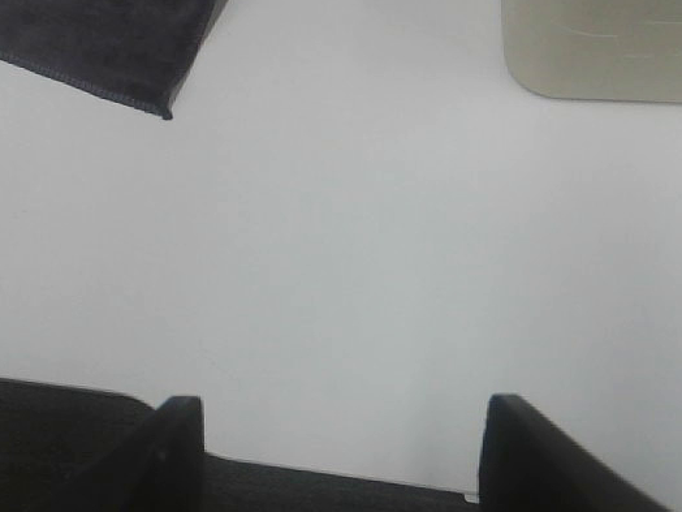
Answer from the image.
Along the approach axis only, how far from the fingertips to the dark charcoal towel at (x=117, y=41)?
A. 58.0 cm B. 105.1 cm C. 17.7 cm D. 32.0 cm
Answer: D
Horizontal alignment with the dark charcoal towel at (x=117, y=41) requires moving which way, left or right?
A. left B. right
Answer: A
